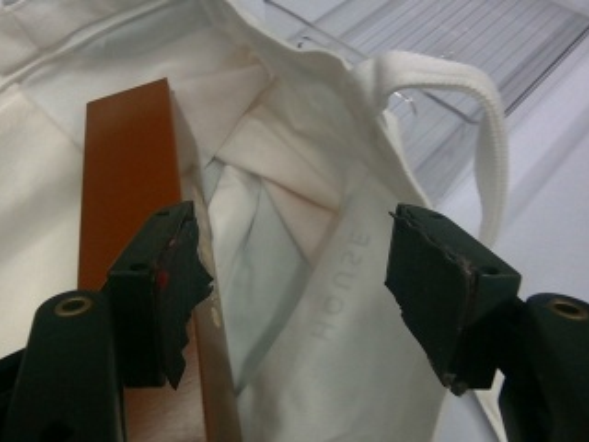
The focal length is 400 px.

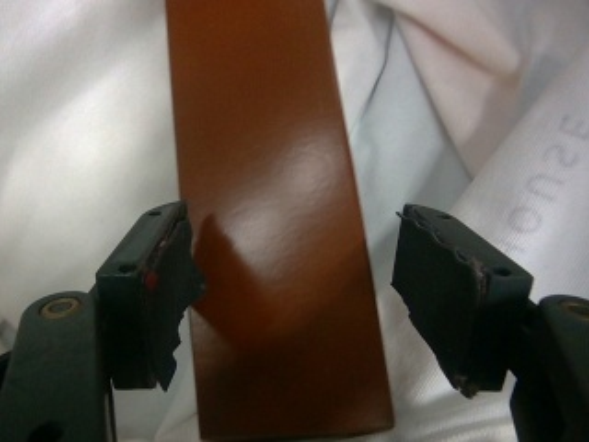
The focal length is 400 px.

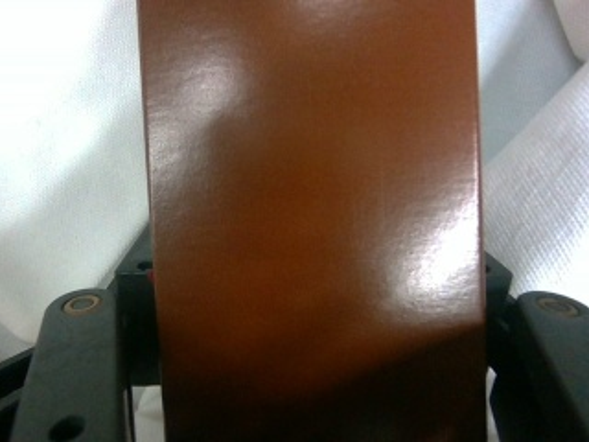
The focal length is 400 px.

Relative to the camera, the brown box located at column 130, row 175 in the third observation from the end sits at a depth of 7.3 inches.
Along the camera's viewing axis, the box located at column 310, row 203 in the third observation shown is 2.7 inches out.
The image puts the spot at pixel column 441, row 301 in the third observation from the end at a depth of 3.3 inches.
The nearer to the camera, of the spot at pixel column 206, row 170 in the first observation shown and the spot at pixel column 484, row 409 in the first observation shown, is the spot at pixel column 484, row 409 in the first observation shown.
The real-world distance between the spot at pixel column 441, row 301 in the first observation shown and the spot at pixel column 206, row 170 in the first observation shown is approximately 8.2 inches.
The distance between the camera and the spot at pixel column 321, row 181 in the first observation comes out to 9.6 inches.
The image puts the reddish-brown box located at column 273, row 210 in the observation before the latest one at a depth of 3.7 inches.
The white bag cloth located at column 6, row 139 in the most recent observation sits 4.7 inches from the camera.
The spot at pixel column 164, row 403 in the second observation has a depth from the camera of 6.3 inches.
